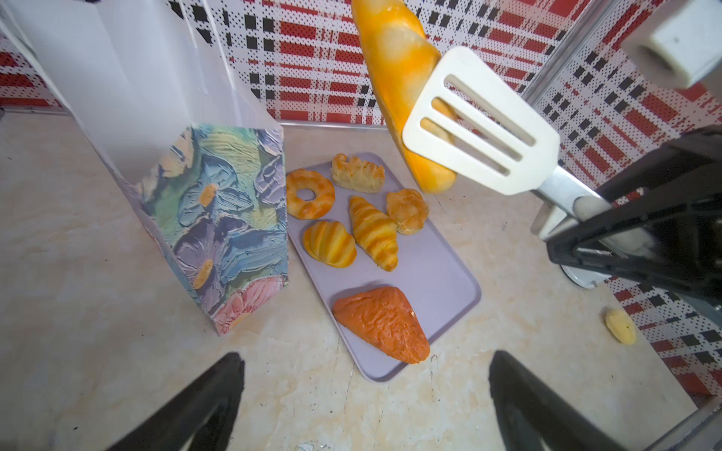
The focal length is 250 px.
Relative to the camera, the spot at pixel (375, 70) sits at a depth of 14 centimeters.
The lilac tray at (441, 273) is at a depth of 47 centimeters.
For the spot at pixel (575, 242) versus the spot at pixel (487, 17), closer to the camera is the spot at pixel (575, 242).
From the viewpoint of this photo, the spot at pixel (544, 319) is 48 centimeters away.
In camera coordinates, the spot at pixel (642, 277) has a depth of 14 centimeters.
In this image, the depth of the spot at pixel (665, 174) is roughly 15 centimeters.
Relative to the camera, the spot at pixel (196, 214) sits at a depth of 18 centimeters.
